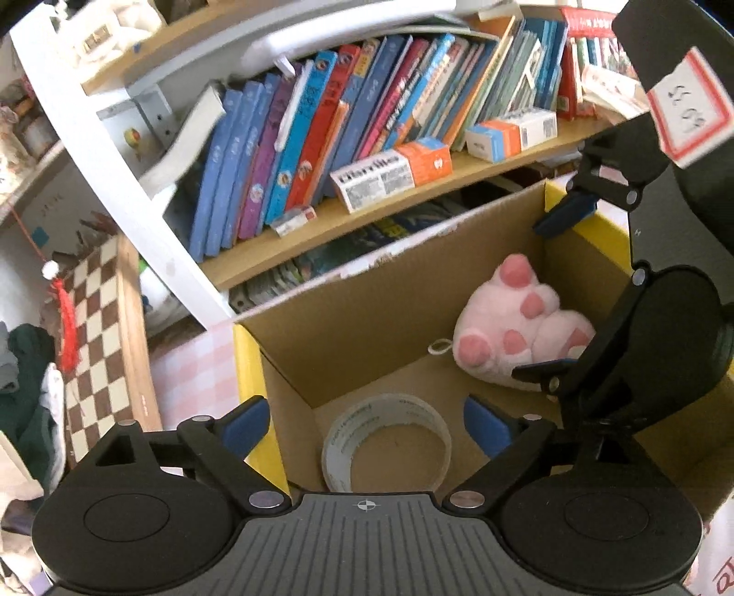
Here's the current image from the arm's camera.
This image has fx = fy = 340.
- I want to know how far pixel (x=329, y=418) is from the camera.
- 10.7 inches.
- From this vantage point, how far off is pixel (x=475, y=217)?
- Somewhere near 8.2 inches.
- Depth to pixel (x=477, y=213), please.
- Its depth is about 8.1 inches.
